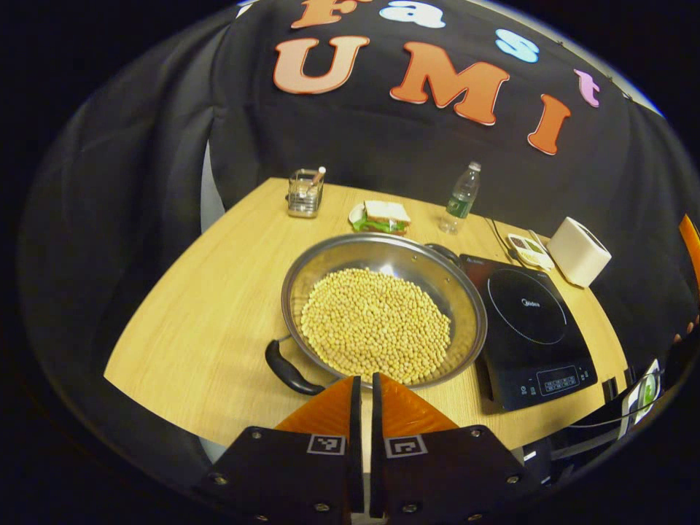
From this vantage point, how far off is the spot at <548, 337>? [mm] 235 millimetres
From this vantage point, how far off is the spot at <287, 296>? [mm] 245 millimetres
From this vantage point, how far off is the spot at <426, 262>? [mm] 329 millimetres
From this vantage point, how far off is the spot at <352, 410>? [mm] 90 millimetres
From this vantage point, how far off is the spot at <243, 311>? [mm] 282 millimetres
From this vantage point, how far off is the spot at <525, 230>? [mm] 678 millimetres
